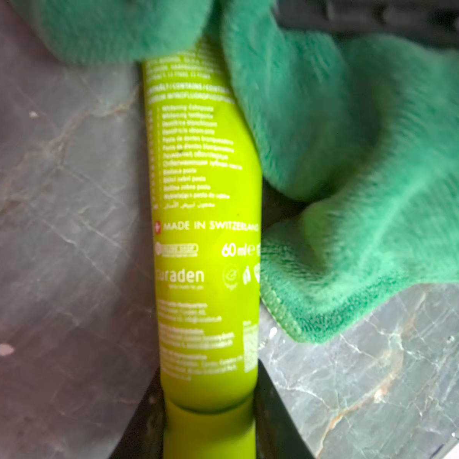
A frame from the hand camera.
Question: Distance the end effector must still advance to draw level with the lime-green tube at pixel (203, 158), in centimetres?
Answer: 1.1 centimetres

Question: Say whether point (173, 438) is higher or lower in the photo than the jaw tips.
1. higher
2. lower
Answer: 2.

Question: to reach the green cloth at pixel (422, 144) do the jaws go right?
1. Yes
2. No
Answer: 1.

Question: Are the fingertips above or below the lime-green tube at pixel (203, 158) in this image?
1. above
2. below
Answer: 2.

